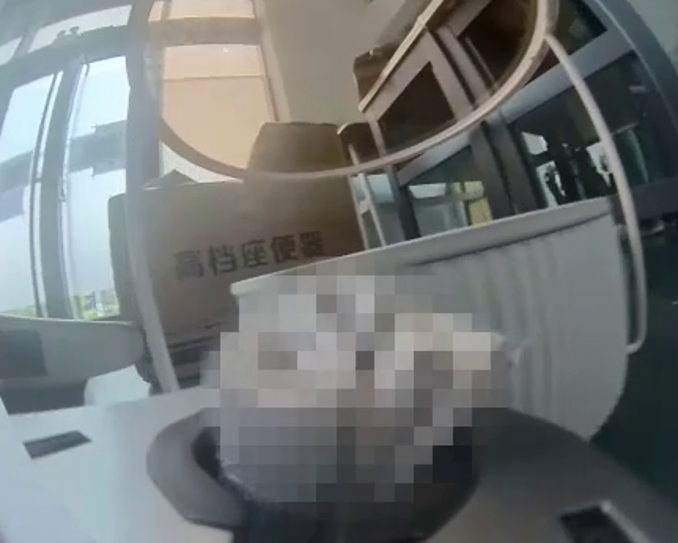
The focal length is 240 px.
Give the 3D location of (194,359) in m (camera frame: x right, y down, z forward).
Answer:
(-0.346, 0.220, 0.502)

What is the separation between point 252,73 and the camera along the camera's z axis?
1649 millimetres

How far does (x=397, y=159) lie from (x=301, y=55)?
174.2cm

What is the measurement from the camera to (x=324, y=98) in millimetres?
1530

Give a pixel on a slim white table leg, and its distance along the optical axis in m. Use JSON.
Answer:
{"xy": [156, 339], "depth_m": 0.155}

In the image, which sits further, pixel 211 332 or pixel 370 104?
pixel 370 104

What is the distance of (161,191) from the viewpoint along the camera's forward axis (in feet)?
1.60

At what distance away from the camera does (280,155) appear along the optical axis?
25.83 inches

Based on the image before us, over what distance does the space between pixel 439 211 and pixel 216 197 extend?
1376mm

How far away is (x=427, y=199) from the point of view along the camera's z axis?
4.276 ft

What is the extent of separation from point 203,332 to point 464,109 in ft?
2.71

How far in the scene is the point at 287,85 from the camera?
4.619 feet

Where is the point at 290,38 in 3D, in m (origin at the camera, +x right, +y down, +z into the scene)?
(-0.364, -1.943, 1.443)

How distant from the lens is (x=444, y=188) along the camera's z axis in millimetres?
1345

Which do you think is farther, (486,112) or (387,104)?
(387,104)

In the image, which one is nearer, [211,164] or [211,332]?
[211,164]

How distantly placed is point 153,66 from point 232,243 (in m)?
2.16

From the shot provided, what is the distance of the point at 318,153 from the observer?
2.351ft
